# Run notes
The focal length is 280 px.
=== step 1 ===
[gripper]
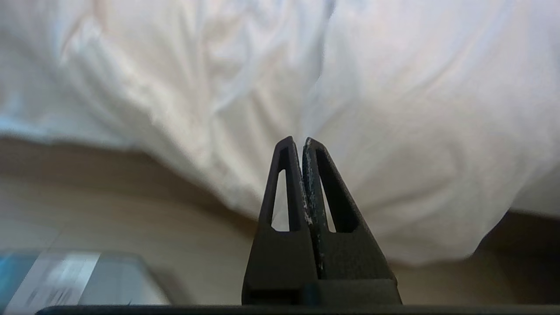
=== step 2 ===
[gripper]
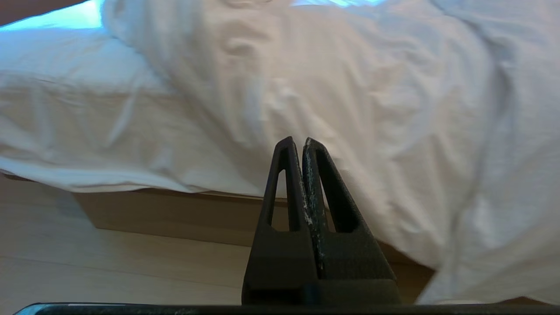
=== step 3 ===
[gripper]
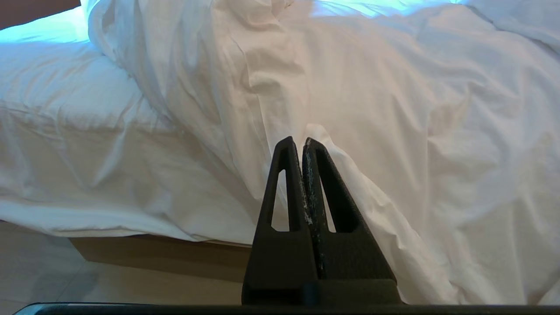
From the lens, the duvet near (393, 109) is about 34.5 cm away.
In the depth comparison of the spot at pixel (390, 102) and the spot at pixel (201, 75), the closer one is the spot at pixel (201, 75).
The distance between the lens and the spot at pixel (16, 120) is 45.2 cm.
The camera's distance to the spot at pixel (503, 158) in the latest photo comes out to 30.9 cm.
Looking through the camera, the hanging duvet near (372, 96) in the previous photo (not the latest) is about 43.3 cm away.
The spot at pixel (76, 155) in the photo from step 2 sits 62.6 cm from the camera.
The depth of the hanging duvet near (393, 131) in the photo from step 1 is 36.4 cm.
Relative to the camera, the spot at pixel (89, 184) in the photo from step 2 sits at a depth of 62.3 cm.
